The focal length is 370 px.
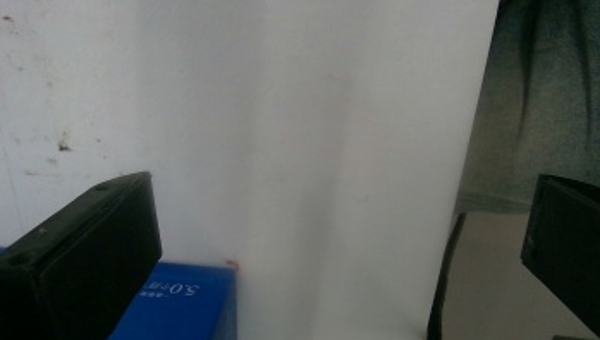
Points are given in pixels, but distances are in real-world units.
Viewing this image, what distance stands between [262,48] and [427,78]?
9.8 centimetres

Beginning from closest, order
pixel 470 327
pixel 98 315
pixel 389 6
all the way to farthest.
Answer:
pixel 98 315
pixel 389 6
pixel 470 327

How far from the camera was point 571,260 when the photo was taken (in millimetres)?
77

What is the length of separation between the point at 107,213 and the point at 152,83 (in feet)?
0.56

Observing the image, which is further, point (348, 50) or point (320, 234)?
point (320, 234)

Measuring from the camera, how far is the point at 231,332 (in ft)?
0.85

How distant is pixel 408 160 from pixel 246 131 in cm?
10.3

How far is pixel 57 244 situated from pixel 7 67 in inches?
8.87

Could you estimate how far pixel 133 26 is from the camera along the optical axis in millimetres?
215

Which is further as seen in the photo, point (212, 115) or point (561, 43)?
point (561, 43)

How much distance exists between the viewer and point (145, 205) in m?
0.09

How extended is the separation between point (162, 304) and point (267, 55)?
0.16 meters

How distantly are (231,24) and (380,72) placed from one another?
0.09 meters

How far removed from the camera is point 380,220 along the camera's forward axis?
0.25 meters

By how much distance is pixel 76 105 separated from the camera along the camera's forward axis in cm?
23.2

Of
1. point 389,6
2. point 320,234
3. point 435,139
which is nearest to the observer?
point 389,6

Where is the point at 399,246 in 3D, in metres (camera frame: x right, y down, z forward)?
(0.068, 0.052, 0.253)

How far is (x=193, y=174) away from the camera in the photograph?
243 mm

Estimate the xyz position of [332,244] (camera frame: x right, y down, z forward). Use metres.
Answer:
(0.023, 0.051, 0.255)

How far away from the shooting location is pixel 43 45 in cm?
22.1

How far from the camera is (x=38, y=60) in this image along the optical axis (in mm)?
224

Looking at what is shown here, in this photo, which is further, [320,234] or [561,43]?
[561,43]

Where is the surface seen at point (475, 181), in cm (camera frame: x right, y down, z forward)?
(16.6, 1.1, 35.1)
